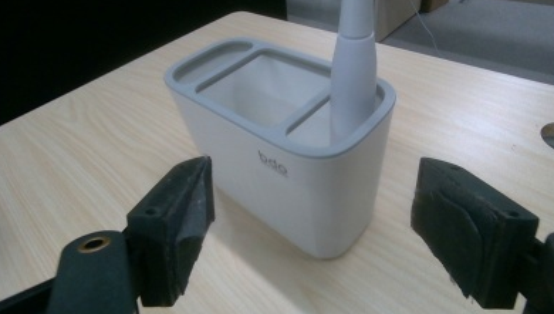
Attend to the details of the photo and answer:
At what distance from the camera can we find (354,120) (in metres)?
0.163

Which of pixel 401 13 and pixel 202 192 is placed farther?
pixel 401 13

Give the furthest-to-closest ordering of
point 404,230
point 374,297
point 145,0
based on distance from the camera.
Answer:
point 145,0 → point 404,230 → point 374,297

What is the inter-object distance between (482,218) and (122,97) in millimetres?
446

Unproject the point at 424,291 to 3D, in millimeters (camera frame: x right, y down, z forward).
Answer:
(98, 90, 201)

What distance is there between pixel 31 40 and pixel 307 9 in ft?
6.368

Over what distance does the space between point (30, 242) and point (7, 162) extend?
0.139 meters

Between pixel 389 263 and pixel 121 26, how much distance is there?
3.193 feet

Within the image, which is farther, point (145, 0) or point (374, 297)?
point (145, 0)

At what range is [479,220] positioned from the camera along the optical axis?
0.227 ft

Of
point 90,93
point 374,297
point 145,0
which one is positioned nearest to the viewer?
point 374,297

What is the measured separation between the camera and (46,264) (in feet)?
0.834

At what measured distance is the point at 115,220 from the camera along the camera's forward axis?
0.276 meters

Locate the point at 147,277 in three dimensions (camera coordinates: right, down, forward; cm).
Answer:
(-2.9, 2.7, 6.9)

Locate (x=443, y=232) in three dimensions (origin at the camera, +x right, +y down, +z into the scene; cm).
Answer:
(4.5, 2.0, 8.2)

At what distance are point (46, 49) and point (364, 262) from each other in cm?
92.2

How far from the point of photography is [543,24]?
1751 millimetres

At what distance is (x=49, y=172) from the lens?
1.090ft

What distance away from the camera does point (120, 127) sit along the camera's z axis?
373mm

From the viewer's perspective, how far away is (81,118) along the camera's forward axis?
1.302 feet

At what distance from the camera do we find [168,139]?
34.3cm

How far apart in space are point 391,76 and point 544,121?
0.161 m
